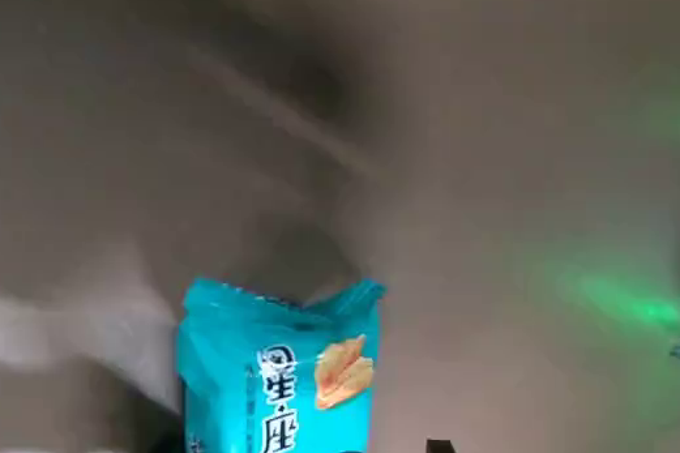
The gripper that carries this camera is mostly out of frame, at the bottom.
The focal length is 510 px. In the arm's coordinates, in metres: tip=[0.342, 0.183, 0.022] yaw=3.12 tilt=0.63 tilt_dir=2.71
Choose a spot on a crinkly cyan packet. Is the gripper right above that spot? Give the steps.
Crinkly cyan packet: at (279, 431)
Where the gripper would land: (309, 452)
Error right in the image ~ -0.015 m
Error up in the image ~ 0.022 m
Image right, in the arm's axes = (cos(yaw), sin(yaw)) = (cos(3.12), sin(3.12)) = (-1.000, 0.022)
Image up, in the arm's axes = (-sin(yaw), cos(yaw)) = (-0.022, -1.000)
Move = error right * image right + error up * image up = -0.015 * (-1.000, 0.022) + 0.022 * (-0.022, -1.000) = (0.015, -0.022) m
New position = tip + move = (0.342, 0.183) + (0.015, -0.022) = (0.357, 0.161) m
Distance to move = sqrt(0.015**2 + (-0.022)**2) = 0.027 m
Lined up (within 0.02 m)? 0.027 >= 0.02, so no
